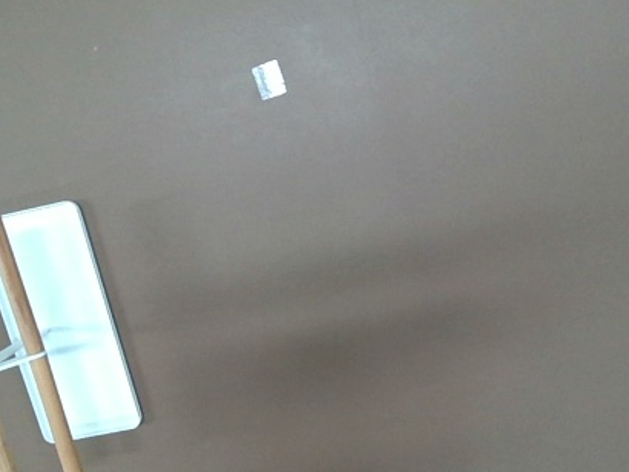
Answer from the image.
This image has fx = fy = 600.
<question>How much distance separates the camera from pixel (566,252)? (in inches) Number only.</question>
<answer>22.2</answer>
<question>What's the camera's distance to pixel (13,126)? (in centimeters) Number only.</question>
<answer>56.3</answer>
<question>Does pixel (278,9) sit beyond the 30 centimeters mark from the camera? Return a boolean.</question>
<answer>True</answer>
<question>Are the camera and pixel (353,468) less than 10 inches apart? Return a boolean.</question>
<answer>False</answer>
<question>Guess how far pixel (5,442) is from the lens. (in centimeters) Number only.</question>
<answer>48.1</answer>
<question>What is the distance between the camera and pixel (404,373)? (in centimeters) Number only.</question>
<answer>58.7</answer>
